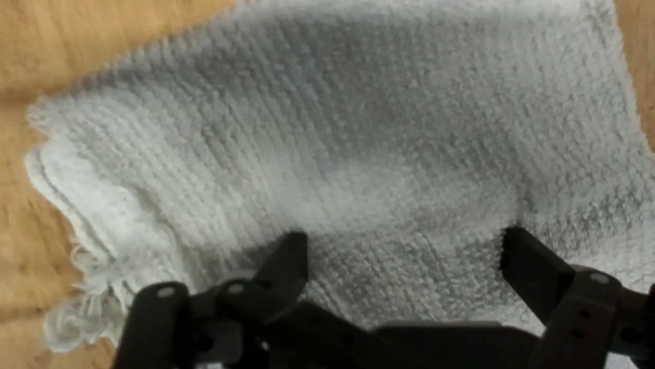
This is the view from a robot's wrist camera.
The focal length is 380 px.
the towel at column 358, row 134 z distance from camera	13 cm
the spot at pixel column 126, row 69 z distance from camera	12 cm
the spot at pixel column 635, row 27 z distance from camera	15 cm
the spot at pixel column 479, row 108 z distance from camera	14 cm
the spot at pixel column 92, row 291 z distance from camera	14 cm
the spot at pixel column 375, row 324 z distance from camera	15 cm
